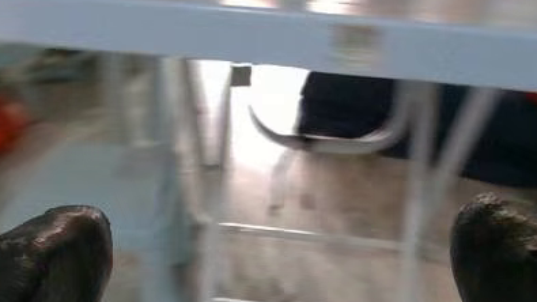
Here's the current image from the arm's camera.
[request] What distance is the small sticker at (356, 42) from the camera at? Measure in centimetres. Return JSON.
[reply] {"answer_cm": 41}
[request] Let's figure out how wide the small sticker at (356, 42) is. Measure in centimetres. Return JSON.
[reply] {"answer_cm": 3}
